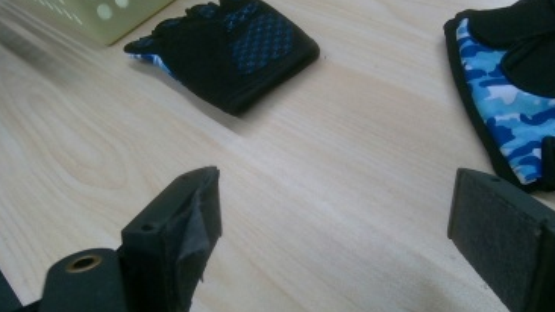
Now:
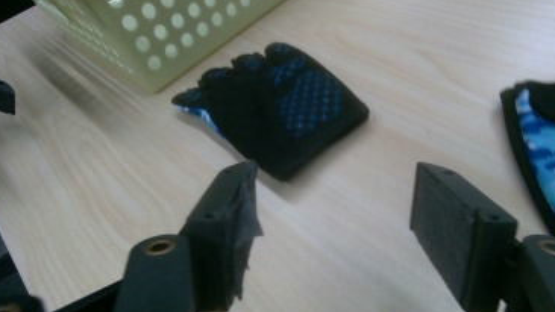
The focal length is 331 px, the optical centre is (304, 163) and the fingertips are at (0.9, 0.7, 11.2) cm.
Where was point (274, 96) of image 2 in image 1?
[227, 40]
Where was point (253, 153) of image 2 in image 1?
[204, 90]
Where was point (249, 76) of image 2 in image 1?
[202, 22]
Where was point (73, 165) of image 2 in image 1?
[23, 117]
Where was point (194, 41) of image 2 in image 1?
out of view
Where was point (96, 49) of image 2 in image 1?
[42, 1]
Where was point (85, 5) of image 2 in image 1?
out of view
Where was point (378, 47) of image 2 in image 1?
out of view
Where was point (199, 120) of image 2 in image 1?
[152, 66]
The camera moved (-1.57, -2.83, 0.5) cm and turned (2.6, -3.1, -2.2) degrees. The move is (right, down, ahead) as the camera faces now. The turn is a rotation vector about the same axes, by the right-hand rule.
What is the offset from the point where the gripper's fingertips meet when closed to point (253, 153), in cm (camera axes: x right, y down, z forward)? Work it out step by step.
In image 1: (204, 90)
Lens distortion: small
Without the rotation = (204, 90) rotated by (-2.6, 3.1, 2.2) degrees = (227, 103)
Parallax in y = 103 - 153 = -50 px
Pixels from centre = 103 - 163 = -60 px
Depth = (focal length × move down - pixels from centre × move ahead) / parallax = (331 × (-2.83) - (-60) × 0.5) / (-50) = (-936.73 - (-30)) / (-50) = -906.73 / (-50) = 18.1 cm
Right of the camera = (x - centre x) × depth / focal length = (253 - 304) × 18.1 / 331 = -2.8 cm
Down from the camera = (y - centre y) × depth / focal length = (153 - 163) × 18.1 / 331 = -0.5 cm
Offset = (right, down, depth) - fingertips = (-2.8, -0.5, 18.1) - (0.9, 0.7, 11.2) = (-3.7, -1.2, 6.9) cm
Between the fingers? no
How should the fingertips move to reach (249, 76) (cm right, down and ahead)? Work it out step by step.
In image 1: (202, 22)
Lens distortion: small
Without the rotation = (202, 22) rotated by (-2.6, 3.1, 2.2) degrees = (228, 38)
Parallax in y = 38 - 76 = -38 px
Pixels from centre = 38 - 163 = -125 px
Depth = (focal length × move down - pixels from centre × move ahead) / parallax = (331 × (-2.83) - (-125) × 0.5) / (-38) = (-936.73 - (-62.5)) / (-38) = -874.23 / (-38) = 23.0 cm
Right of the camera = (x - centre x) × depth / focal length = (249 - 304) × 23.0 / 331 = -3.8 cm
Down from the camera = (y - centre y) × depth / focal length = (76 - 163) × 23.0 / 331 = -6.0 cm
Offset = (right, down, depth) - fingertips = (-3.8, -6.0, 23.0) - (0.9, 0.7, 11.2) = (-4.7, -6.7, 11.8) cm
Between the fingers? no
